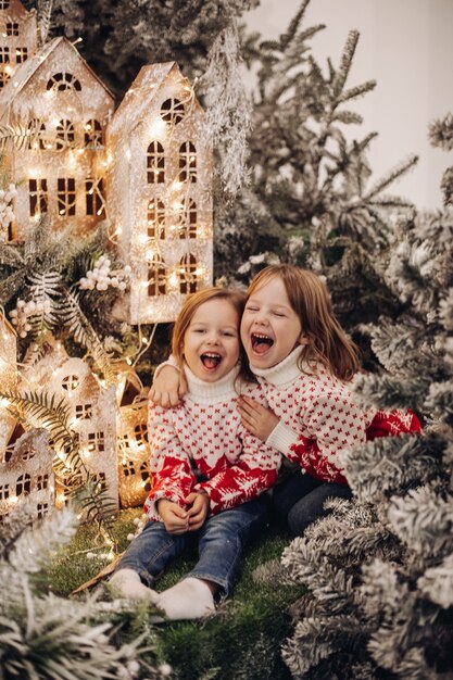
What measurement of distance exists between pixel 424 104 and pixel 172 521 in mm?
3069

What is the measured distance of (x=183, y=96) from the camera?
278cm

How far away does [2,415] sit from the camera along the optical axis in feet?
8.13

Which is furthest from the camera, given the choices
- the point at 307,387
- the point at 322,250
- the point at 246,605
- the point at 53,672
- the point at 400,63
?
the point at 400,63

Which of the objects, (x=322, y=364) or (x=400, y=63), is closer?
(x=322, y=364)

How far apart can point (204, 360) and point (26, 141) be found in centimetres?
87

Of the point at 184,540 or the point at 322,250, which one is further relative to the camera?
the point at 322,250

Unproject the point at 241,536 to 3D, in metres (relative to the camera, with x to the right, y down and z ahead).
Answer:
(0.04, 0.58, 2.47)

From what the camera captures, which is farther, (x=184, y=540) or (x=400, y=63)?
(x=400, y=63)

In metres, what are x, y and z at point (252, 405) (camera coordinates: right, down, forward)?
(0.08, 0.20, 2.60)

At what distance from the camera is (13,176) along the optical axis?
8.64ft

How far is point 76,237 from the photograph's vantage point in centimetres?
278

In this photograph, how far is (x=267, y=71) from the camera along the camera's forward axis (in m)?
3.61

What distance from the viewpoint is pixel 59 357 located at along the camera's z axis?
2641 millimetres

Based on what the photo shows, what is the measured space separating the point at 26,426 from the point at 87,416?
24cm

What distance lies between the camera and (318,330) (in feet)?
8.63

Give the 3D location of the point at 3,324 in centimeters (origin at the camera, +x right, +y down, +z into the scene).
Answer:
(-64, -5, 243)

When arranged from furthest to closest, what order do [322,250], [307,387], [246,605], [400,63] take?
[400,63] > [322,250] > [307,387] > [246,605]

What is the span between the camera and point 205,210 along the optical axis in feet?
9.45

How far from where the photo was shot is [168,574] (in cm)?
236

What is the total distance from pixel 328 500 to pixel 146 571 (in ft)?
1.91

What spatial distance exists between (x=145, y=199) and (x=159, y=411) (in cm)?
69

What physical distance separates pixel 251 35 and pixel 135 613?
8.61ft
